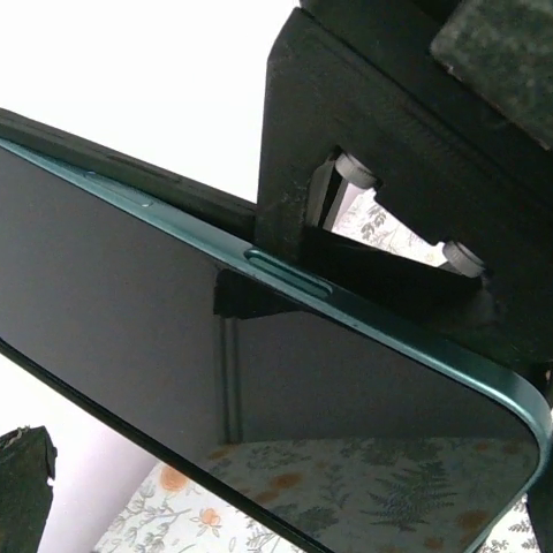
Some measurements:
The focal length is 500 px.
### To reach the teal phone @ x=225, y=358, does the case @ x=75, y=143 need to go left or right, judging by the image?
right

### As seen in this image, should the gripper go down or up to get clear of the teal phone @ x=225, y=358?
down

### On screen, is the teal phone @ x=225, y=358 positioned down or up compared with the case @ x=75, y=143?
down

